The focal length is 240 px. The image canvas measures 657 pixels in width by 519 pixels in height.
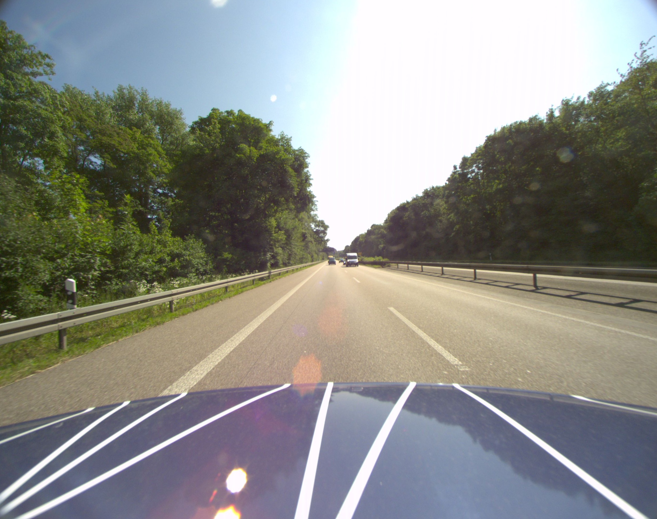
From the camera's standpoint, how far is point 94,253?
747 centimetres

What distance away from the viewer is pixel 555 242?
25340 mm

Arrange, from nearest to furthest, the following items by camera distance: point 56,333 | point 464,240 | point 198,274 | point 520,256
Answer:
point 56,333 < point 198,274 < point 520,256 < point 464,240

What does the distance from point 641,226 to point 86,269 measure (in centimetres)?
3218

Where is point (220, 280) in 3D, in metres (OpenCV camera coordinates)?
(-5.71, 1.13, 12.94)

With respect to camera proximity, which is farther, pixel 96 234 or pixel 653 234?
pixel 653 234

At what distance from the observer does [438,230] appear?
53.3 m

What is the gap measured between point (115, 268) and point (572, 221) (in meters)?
35.3

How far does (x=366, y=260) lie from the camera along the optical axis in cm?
5009

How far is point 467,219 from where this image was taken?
40.8 m

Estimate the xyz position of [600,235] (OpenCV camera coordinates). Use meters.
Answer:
(23.63, -2.06, 20.96)

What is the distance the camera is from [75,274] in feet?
22.0

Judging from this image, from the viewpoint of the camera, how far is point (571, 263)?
2054cm

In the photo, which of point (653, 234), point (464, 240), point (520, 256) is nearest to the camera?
point (653, 234)

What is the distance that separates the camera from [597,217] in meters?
21.9

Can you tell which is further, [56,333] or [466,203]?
[466,203]

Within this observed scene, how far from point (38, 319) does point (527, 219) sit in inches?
1532

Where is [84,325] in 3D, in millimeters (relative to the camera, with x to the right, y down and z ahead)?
(-4761, 1286, 4806)

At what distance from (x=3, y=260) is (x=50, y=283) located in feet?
3.52

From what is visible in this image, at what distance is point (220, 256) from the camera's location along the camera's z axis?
1437cm

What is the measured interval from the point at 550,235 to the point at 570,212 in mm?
2764

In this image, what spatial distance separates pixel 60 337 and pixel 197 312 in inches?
151

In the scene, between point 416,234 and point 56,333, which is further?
point 416,234
